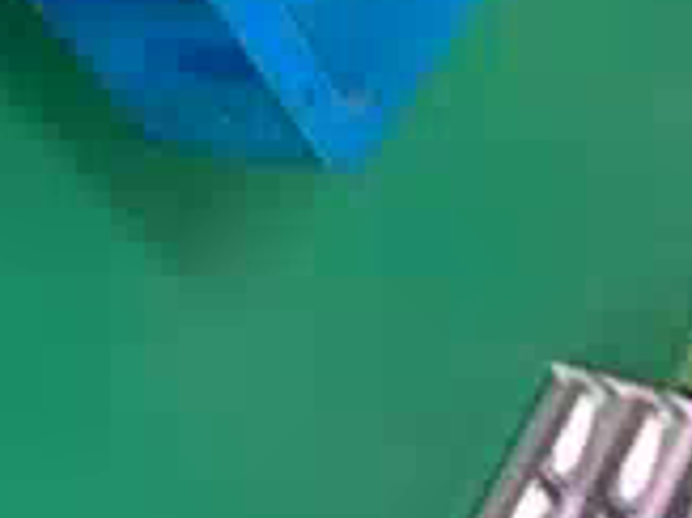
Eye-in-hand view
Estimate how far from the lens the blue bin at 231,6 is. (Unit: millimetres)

255 millimetres

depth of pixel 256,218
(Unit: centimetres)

42.0 centimetres

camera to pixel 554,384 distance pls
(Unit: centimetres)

63.1 centimetres

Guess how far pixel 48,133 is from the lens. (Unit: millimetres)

333 millimetres

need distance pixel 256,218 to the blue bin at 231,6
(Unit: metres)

0.173 metres

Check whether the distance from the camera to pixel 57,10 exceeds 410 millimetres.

no

